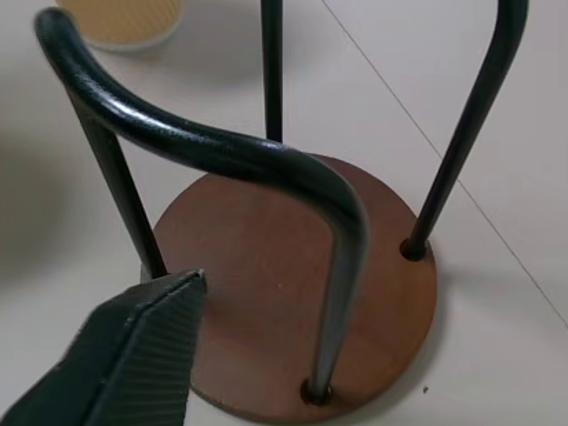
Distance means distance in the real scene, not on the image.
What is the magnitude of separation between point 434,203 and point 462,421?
7.6 centimetres

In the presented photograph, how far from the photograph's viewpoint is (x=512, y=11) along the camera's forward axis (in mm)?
117

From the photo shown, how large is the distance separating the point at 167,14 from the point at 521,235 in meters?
0.196

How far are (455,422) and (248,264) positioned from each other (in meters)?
0.094

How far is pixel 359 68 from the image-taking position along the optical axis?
0.914 ft

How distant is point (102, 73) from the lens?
0.086m

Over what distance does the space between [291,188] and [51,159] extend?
0.187 meters

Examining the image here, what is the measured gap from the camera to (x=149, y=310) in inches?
3.03

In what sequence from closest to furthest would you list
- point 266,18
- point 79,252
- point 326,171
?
1. point 326,171
2. point 266,18
3. point 79,252

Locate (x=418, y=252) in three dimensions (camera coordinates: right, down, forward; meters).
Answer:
(0.052, 0.016, 0.207)

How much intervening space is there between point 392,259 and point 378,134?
0.230ft

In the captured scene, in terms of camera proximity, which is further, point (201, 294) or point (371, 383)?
point (371, 383)

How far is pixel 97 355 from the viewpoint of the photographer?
68 millimetres

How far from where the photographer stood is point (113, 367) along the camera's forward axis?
2.56 inches

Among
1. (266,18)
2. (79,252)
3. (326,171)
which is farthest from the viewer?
(79,252)

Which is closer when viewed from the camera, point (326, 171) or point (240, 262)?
point (326, 171)

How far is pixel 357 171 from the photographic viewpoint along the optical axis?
0.235 metres

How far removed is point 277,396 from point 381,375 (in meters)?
0.036

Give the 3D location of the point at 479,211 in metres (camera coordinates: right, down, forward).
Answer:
(0.085, -0.001, 0.231)

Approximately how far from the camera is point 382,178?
0.238 metres

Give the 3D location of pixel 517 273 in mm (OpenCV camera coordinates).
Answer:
(96, 25, 215)

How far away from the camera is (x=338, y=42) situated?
28.9cm

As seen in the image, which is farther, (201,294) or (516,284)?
(516,284)
